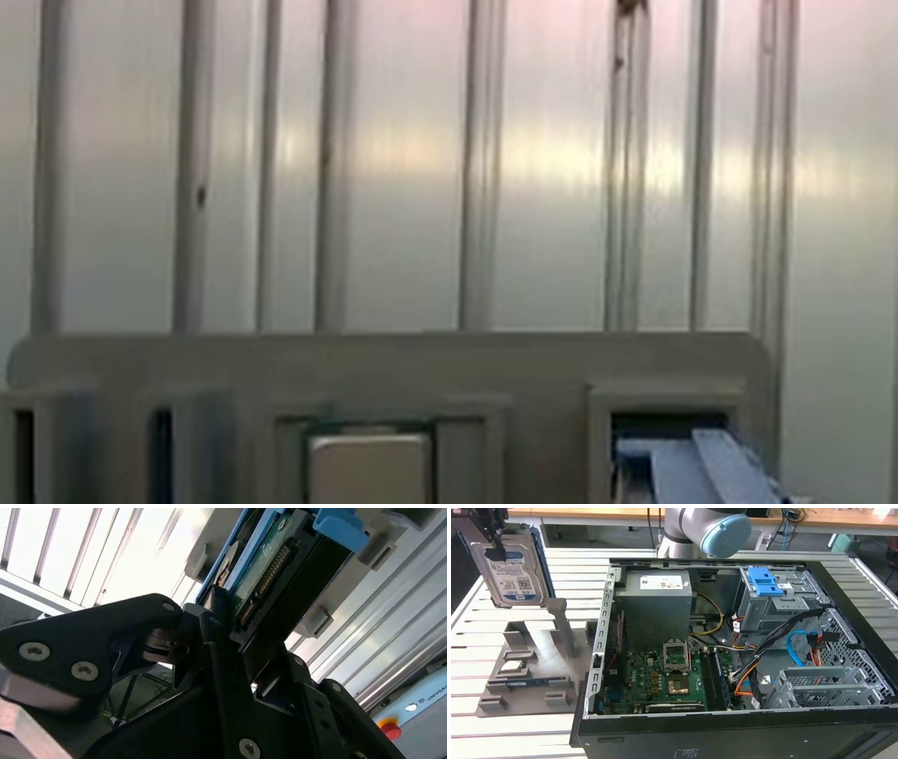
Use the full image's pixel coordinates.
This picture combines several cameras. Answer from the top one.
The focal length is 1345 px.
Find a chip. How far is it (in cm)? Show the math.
Pixel: (373, 488)
Opposite edges: (308, 491), (429, 491)
Size in the image = 429 - 308 = 121 px
Physical size ~ 3.1 cm
Depth = focal length * physical size / size in the image = 1345 * 3.1 / 121 = 34.5 cm
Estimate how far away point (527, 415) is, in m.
0.358
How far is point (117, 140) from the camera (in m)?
0.371
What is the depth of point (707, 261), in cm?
36.7
